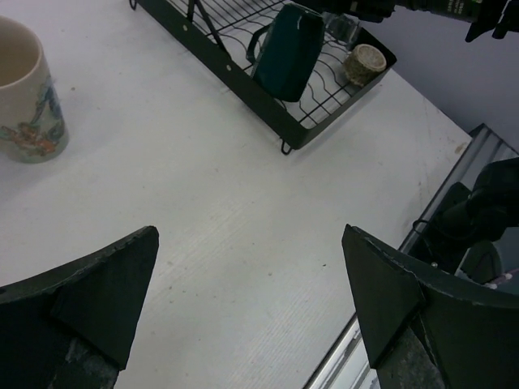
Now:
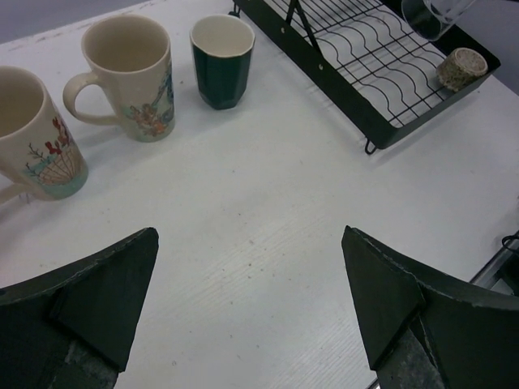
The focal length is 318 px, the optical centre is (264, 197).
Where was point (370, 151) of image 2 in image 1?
[286, 151]
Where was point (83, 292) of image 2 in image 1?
on the gripper
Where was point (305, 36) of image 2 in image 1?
[208, 33]
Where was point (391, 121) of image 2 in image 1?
[303, 121]
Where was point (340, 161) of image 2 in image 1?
[257, 165]
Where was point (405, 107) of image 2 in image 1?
[316, 104]
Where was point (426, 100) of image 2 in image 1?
[335, 96]
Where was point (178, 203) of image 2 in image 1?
[82, 230]
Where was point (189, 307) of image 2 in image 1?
hidden
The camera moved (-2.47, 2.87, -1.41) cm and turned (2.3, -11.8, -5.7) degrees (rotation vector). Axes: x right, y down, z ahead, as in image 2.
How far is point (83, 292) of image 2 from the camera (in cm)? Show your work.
Match in image 1: it moves with the camera, so can't triangulate
Depth by eye ≈ 8.8 cm
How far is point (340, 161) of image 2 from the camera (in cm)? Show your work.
Match in image 1: (257, 165)
Lens distortion: small
Without the rotation = (257, 165) rotated by (-2.3, 11.8, 5.7) degrees = (326, 180)
Shift in y = 180 − 161 = 19 px
Pixels from centre = 180 − 197 = -17 px
Depth = (focal length × move down − pixels from centre × move ahead) / shift = (318 × 2.87 − (-17) × (-1.41)) / 19 = (912.66 − 23.97) / 19 = 888.69 / 19 = 46.8 cm
